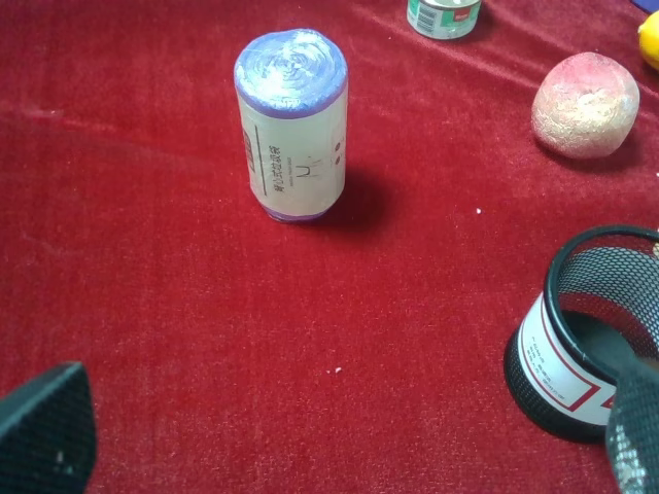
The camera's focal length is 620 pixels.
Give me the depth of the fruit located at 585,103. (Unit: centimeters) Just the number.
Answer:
42.9
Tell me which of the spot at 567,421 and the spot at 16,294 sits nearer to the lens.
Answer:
spot at 567,421
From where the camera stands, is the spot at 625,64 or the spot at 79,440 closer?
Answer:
spot at 79,440
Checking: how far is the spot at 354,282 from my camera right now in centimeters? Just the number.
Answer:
41.5
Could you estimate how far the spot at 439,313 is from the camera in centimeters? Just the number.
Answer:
40.5
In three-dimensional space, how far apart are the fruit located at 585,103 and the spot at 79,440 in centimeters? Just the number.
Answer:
41.0
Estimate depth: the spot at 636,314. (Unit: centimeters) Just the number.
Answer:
37.0
